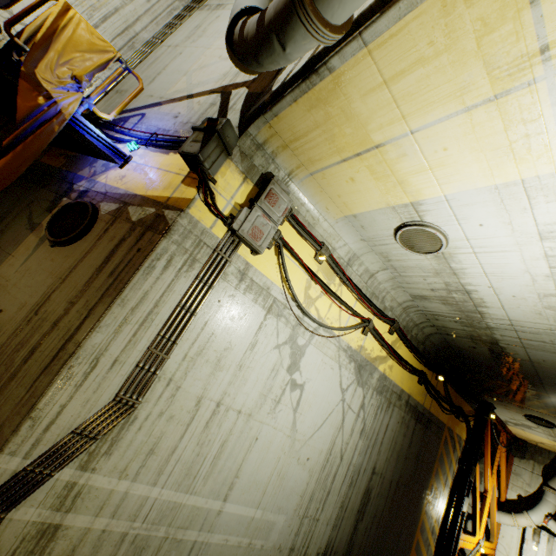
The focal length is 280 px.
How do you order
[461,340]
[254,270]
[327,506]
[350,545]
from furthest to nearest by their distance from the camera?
[461,340] → [350,545] → [327,506] → [254,270]

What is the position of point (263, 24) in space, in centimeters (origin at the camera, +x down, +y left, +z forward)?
(-242, 14, 265)

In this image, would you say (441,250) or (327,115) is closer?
(327,115)

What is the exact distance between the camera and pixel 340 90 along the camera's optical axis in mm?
3271

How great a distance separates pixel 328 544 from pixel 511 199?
708cm

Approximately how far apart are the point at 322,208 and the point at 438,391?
6.92 m

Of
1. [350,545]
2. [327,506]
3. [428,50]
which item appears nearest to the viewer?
[428,50]

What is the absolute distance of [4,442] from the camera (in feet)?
9.47

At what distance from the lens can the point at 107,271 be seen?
3.67 metres

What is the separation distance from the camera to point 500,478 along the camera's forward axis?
12.4 m

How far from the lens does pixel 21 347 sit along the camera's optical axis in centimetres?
341

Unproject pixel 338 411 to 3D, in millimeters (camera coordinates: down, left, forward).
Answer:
(2792, -1264, 5820)

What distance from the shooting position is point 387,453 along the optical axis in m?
6.89

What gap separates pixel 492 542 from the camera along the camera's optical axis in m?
11.6

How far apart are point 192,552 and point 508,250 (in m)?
6.38

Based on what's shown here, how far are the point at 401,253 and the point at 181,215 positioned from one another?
13.3 feet

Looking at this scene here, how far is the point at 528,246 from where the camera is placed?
386 centimetres

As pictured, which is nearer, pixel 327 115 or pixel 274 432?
pixel 327 115

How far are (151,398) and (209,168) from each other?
10.7 feet

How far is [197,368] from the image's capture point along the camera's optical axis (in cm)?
404

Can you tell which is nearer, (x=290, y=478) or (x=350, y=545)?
(x=290, y=478)

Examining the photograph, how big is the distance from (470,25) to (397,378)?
22.5ft

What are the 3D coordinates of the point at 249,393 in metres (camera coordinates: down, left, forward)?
(1.89, 0.46, 4.55)
